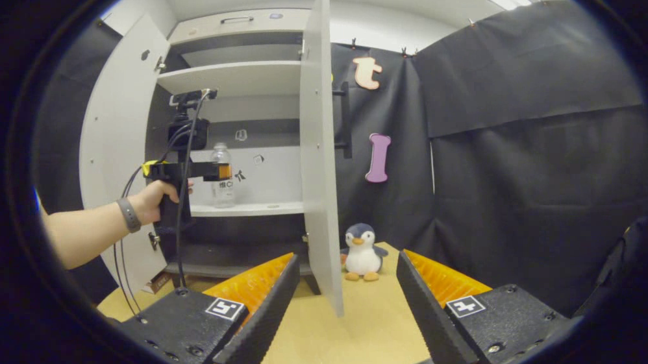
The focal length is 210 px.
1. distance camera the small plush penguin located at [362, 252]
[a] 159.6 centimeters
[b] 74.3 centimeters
[b]
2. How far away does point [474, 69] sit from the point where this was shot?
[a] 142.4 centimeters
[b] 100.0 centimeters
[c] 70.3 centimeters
[c]
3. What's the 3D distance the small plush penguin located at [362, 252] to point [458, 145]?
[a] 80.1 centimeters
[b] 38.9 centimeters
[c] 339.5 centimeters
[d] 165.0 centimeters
[a]
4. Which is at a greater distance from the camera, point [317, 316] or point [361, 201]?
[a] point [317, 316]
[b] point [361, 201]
[b]
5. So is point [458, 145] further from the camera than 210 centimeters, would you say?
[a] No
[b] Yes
[a]
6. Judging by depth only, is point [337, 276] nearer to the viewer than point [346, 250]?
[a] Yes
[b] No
[a]
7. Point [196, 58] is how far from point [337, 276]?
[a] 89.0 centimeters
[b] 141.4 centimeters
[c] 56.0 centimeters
[a]
